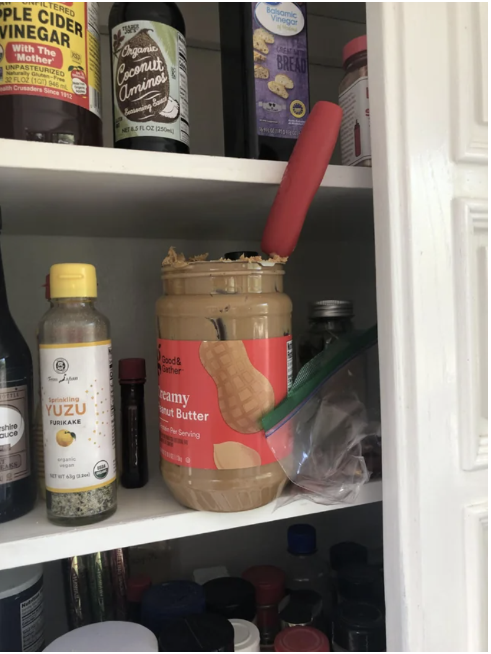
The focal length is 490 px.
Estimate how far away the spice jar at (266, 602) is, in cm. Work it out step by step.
Edge pixels: (253, 566), (273, 650)
Actual size ≈ 11.6 cm
Size in the image = √((273 − 253)² + (650 − 566)²) = 86 px
Depth = focal length × actual size / size in the image = 490 × 11.6 / 86 = 66.1 cm
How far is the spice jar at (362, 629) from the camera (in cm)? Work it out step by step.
Edge pixels: (332, 627), (385, 627)
Actual size ≈ 5.9 cm
Size in the image = 385 − 332 = 53 px
Depth = focal length × actual size / size in the image = 490 × 5.9 / 53 = 54.5 cm
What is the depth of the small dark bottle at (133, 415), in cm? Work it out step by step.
Edge pixels: (132, 358), (135, 488)
Actual size ≈ 15.4 cm
Size in the image = √((135 − 132)² + (488 − 358)²) = 130 px
Depth = focal length × actual size / size in the image = 490 × 15.4 / 130 = 58.0 cm
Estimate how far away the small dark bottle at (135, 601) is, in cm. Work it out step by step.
Edge pixels: (142, 575), (129, 620)
Actual size ≈ 5.9 cm
Size in the image = √((142 − 129)² + (620 − 575)²) = 47 px
Depth = focal length × actual size / size in the image = 490 × 5.9 / 47 = 61.5 cm
